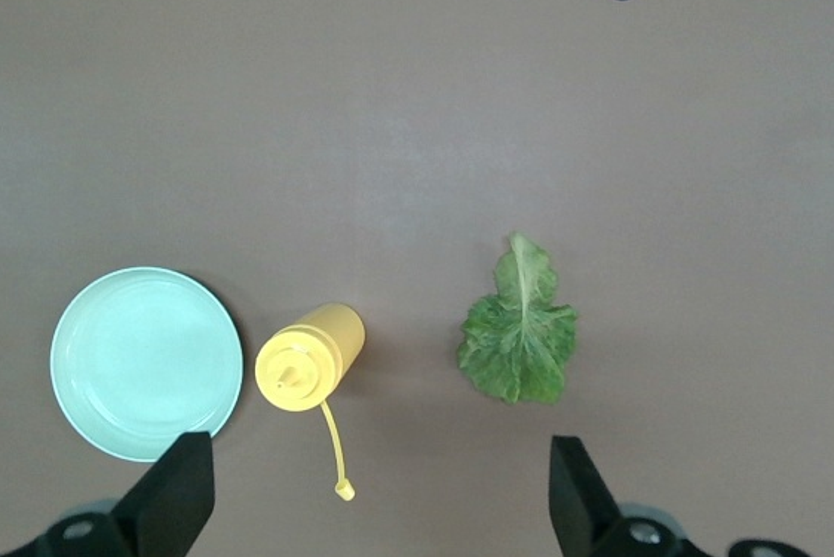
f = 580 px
If the leaf at (515, 351) slides left in the image, does the sideways gap between it and the yellow squeeze bottle at (304, 361) get smaller? yes
Someone told to hand over the right one of the yellow squeeze bottle at (304, 361) and the leaf at (515, 351), as seen in this photo, gives the yellow squeeze bottle at (304, 361). Was that wrong? yes
